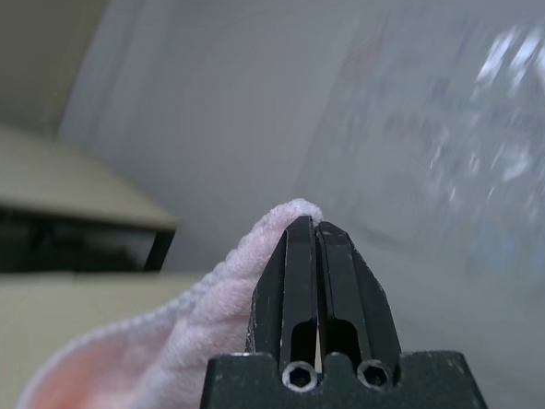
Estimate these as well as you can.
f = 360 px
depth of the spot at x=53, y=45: 2139 mm
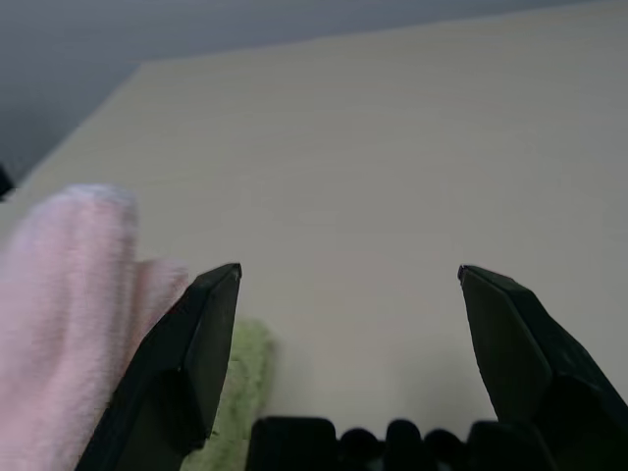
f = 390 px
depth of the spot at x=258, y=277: 251 mm
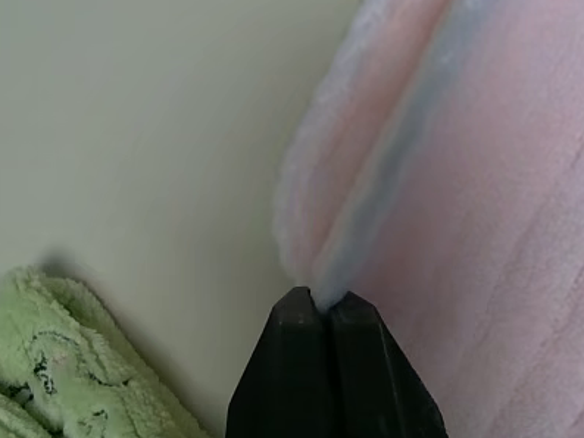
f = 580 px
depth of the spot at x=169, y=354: 189 mm
